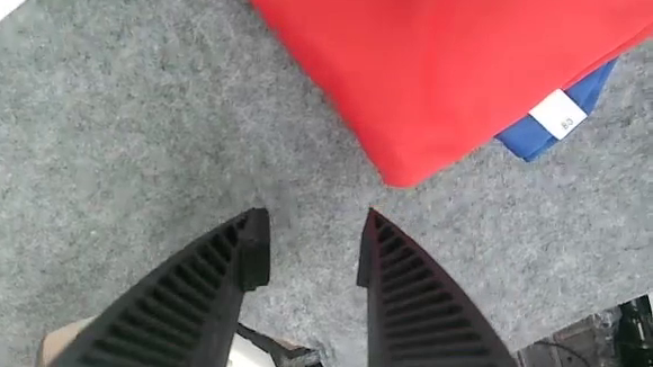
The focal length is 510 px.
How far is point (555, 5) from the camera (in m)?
0.189
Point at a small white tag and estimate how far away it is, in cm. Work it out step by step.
Position in the image: (558, 114)
Opposite edges: (543, 100), (574, 128)
Size in the image = sqrt((574 - 543)^2 + (128 - 100)^2) = 42 px
Real size: about 1.6 cm
Distance = focal length * real size / size in the image = 510 * 1.6 / 42 = 19.4 cm
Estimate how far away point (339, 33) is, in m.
0.198
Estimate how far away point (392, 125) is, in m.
0.205
